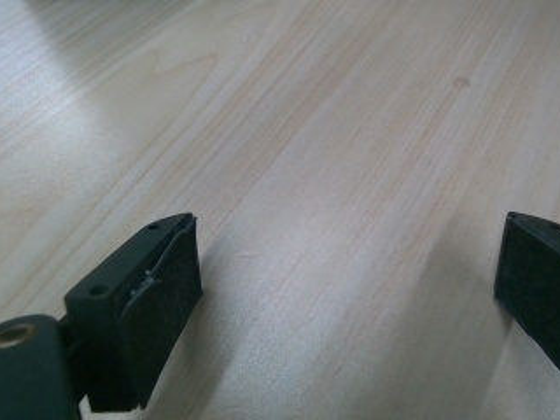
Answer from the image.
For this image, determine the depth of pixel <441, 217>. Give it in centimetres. 11 centimetres
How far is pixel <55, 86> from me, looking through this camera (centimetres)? 15 centimetres
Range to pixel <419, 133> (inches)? 5 inches
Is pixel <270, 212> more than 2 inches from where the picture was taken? yes
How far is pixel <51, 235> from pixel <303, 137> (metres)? 0.08 metres
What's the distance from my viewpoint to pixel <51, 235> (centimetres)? 12 centimetres
